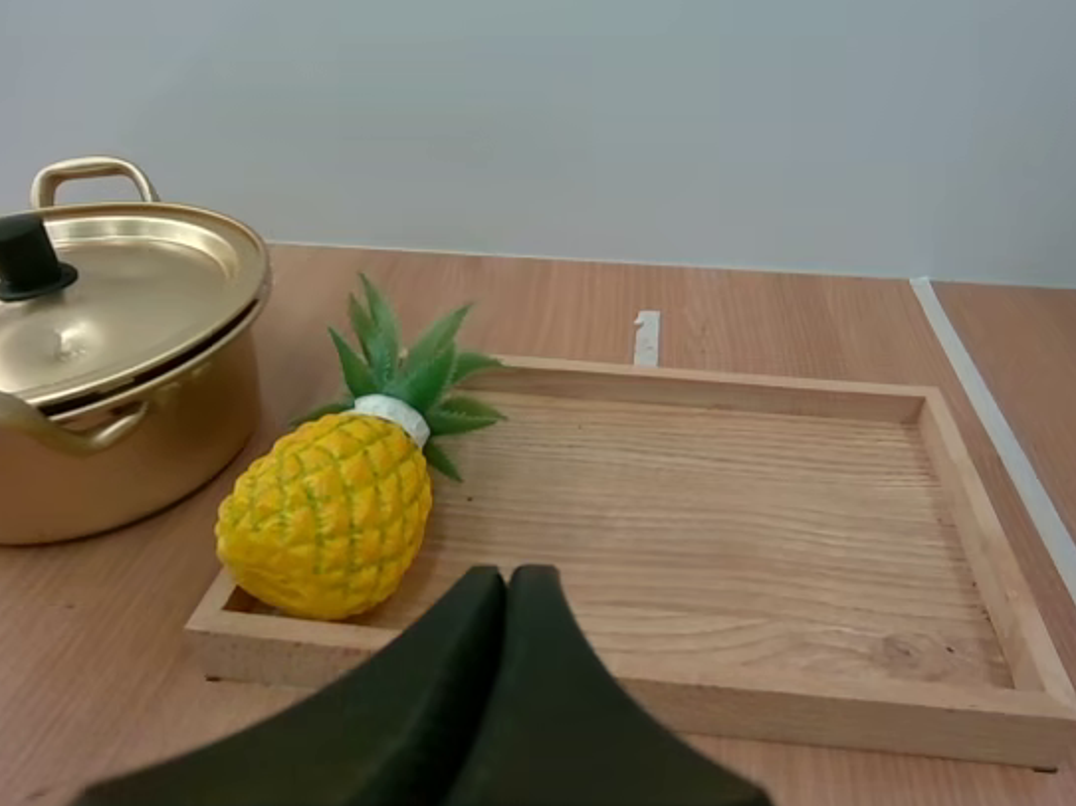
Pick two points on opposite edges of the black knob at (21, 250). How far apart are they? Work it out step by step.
Real size ≈ 2.8 cm
Edges: (8, 219), (40, 293)
Apparent size = √((40 − 8)² + (293 − 219)²) = 81 px
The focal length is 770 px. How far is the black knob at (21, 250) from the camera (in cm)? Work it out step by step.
Depth = focal length × real size ÷ apparent size = 770 × 2.8 ÷ 81 = 26.6 cm
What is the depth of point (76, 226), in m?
0.349
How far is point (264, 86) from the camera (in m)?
0.439
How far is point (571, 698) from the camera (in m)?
0.075
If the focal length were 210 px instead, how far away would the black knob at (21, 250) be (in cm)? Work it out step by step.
Depth = focal length × real size ÷ apparent size = 210 × 2.8 ÷ 81 = 7.3 cm
